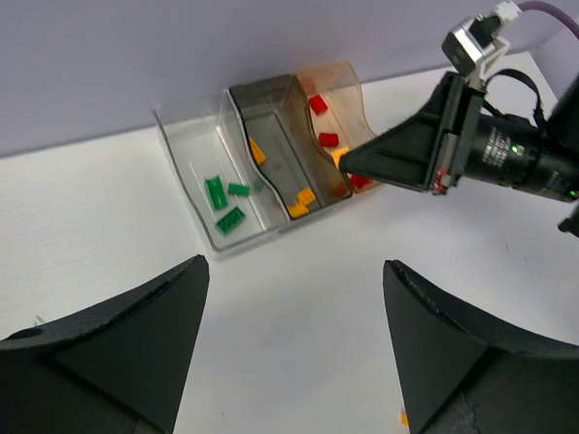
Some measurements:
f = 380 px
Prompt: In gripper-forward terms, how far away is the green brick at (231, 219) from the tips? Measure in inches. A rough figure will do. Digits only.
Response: 7

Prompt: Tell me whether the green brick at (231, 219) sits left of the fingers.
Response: yes

